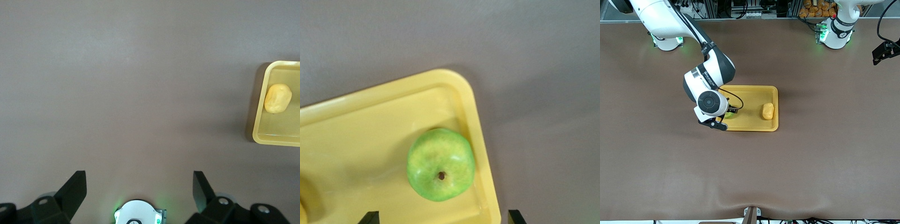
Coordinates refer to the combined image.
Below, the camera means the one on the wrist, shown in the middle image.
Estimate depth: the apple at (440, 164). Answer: 22.5 cm
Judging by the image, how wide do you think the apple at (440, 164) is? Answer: 7.4 cm
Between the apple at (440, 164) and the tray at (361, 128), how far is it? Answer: 11.4 cm
